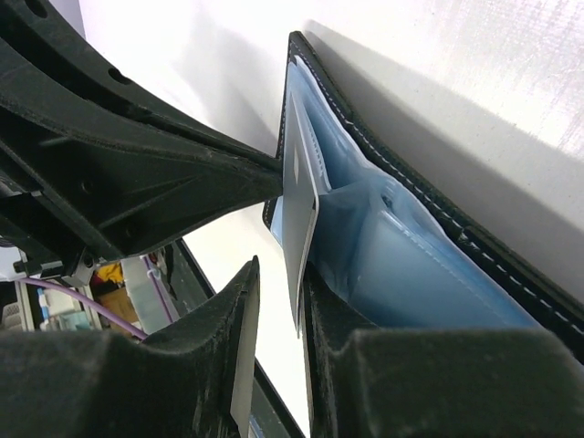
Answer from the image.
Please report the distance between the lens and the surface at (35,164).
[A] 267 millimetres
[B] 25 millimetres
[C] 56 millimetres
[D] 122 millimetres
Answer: [D]
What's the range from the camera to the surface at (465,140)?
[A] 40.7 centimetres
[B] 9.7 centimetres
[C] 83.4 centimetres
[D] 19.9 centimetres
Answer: [B]
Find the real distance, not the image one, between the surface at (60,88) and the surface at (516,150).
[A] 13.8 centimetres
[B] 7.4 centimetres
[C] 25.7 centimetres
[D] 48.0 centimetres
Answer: [A]
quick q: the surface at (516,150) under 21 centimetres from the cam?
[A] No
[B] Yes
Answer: [B]
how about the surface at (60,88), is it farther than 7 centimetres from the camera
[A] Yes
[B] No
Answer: [A]
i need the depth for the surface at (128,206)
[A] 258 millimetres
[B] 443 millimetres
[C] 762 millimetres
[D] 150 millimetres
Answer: [D]
